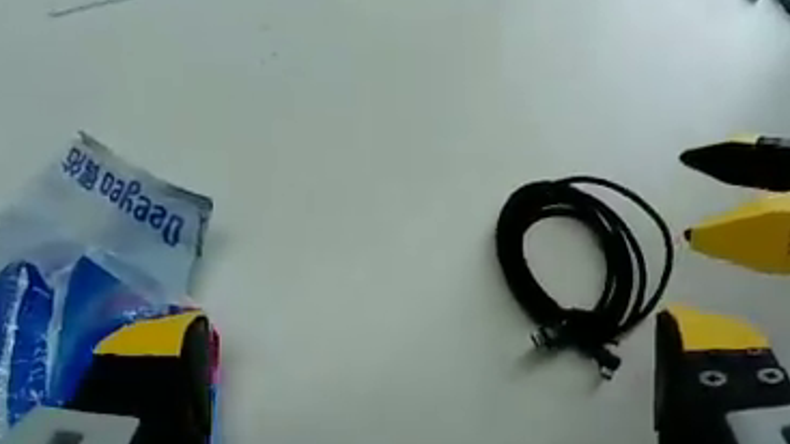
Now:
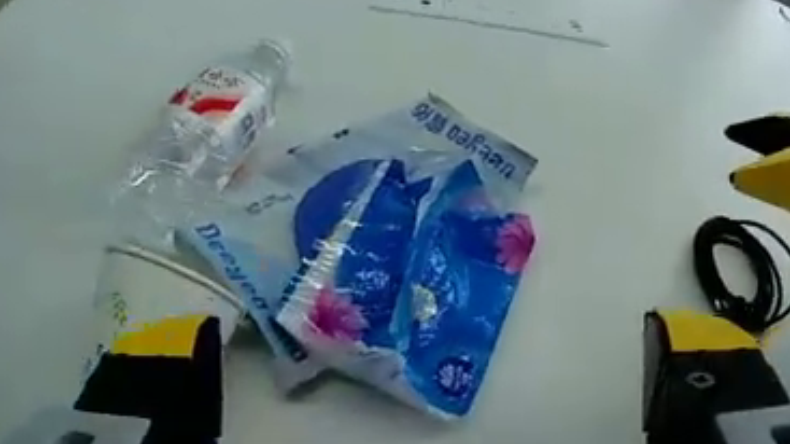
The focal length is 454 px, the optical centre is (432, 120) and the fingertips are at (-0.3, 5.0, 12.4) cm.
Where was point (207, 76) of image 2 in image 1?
out of view
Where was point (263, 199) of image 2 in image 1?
out of view
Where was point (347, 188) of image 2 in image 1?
out of view
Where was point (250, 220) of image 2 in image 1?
out of view
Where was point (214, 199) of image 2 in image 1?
out of view
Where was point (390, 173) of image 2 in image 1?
[32, 280]
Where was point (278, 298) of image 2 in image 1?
out of view
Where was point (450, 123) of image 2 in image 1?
[103, 171]
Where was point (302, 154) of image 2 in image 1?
out of view
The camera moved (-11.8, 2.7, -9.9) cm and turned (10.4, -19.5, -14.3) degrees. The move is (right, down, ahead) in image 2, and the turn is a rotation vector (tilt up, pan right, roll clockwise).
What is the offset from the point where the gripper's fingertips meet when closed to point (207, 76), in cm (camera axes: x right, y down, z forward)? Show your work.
In image 1: out of view, so can't triangulate
Depth by eye ≈ 25.8 cm
Right of the camera ≈ -14.1 cm
Down from the camera ≈ -2.8 cm
Offset = (right, down, depth) - fingertips = (-14.1, -2.8, 25.8) - (-0.3, 5.0, 12.4) = (-13.8, -7.8, 13.4) cm
Between the fingers? no
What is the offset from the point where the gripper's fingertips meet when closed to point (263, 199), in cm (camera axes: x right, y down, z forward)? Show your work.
In image 1: out of view, so can't triangulate
Depth by eye ≈ 25.2 cm
Right of the camera ≈ -10.0 cm
Down from the camera ≈ 4.6 cm
Offset = (right, down, depth) - fingertips = (-10.0, 4.6, 25.2) - (-0.3, 5.0, 12.4) = (-9.7, -0.4, 12.8) cm
Between the fingers? no
